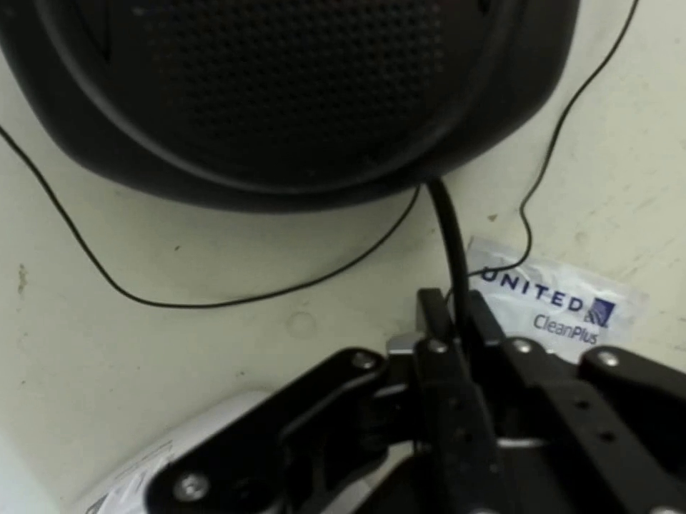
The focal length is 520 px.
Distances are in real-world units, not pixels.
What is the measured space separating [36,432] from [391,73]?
170 mm

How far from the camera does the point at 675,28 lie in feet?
0.50

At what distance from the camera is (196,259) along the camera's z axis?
0.550 ft

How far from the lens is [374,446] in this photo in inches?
4.83

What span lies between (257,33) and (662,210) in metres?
0.14

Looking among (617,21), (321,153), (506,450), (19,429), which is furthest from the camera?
(19,429)

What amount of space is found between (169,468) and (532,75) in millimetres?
108

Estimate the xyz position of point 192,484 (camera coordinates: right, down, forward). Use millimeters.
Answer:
(-24, 37, 86)

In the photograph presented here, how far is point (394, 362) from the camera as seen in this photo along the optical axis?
13.0 cm

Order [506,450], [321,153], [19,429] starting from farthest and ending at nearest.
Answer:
1. [19,429]
2. [321,153]
3. [506,450]

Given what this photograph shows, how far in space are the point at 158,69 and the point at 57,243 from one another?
84mm

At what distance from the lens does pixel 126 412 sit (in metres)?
0.18

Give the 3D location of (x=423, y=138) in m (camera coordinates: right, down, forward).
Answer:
(0.018, -0.026, 0.114)

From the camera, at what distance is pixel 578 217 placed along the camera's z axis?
0.546ft

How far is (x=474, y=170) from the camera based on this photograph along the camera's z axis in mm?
161

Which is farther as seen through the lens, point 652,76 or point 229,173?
point 652,76

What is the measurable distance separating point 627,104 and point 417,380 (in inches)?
4.32

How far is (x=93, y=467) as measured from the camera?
188 mm

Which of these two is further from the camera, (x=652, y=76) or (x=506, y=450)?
(x=652, y=76)

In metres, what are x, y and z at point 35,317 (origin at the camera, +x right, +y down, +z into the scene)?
(-0.099, 0.019, 0.172)

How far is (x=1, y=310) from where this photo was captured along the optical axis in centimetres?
17.1

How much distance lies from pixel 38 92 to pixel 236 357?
98 mm
